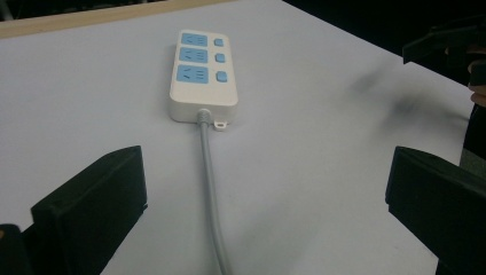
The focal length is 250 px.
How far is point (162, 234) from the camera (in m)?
0.186
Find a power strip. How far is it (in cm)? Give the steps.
Position in the image: (203, 85)
Edges: (172, 75), (235, 84)
Size in pixels = sqrt((235 - 172)^2 + (84 - 75)^2) = 64 px
True size: about 7.1 cm
Depth = focal length * true size / size in pixels = 250 * 7.1 / 64 = 27.7 cm
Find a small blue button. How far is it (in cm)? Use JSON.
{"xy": [221, 77], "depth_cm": 28.6}
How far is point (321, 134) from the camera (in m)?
0.298
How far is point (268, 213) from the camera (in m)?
0.214
